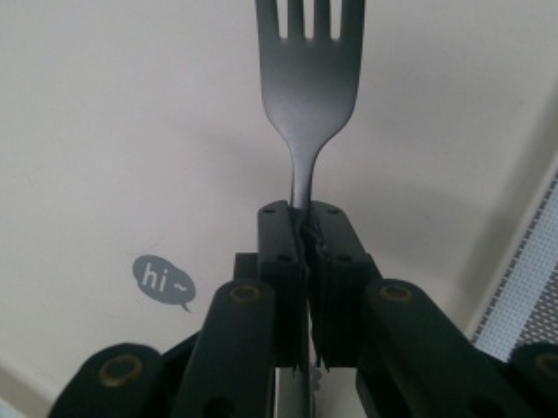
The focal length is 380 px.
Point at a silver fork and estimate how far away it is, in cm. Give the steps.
Position in the image: (309, 67)
Edges: (264, 107), (353, 107)
Size in pixels = 353 - 264 = 89 px
Physical size ≈ 2.2 cm
Depth = focal length · physical size / size in pixels = 380 · 2.2 / 89 = 9.4 cm
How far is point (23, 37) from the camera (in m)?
0.190
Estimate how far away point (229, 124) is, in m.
0.160
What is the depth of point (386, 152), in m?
0.144
